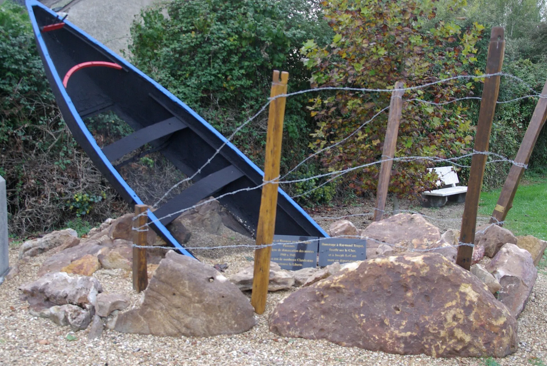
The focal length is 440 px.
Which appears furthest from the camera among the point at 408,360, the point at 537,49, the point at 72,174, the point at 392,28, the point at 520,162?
the point at 537,49

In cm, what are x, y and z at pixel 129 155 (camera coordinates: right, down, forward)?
(-199, -38, 614)

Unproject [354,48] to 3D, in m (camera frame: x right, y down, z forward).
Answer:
(0.94, -1.56, 5.12)

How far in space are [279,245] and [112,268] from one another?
4.71ft

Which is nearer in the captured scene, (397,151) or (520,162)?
(520,162)

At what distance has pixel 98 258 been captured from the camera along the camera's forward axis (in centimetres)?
384

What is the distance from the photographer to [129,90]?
17.3 feet

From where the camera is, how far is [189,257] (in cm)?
309

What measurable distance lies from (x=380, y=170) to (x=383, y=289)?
7.01 feet

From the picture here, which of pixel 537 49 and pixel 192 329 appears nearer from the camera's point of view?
pixel 192 329

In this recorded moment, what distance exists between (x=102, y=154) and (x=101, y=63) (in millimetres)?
1537

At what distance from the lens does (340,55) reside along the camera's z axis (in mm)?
5344

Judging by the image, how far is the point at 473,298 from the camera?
107 inches

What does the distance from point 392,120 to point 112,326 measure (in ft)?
10.6

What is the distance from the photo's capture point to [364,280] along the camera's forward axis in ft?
9.36

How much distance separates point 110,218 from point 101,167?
2289 millimetres

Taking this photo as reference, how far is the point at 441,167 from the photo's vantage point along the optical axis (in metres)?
8.61

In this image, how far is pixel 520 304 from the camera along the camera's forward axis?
10.7ft

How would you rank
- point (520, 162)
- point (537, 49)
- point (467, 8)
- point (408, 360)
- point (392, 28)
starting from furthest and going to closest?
point (467, 8) > point (537, 49) > point (392, 28) > point (520, 162) > point (408, 360)

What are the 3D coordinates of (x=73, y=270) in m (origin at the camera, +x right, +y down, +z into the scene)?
(-1.66, 0.72, 3.71)

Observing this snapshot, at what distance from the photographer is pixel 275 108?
2941 millimetres

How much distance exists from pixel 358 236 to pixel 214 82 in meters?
3.62

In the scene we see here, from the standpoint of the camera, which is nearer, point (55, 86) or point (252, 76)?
point (55, 86)
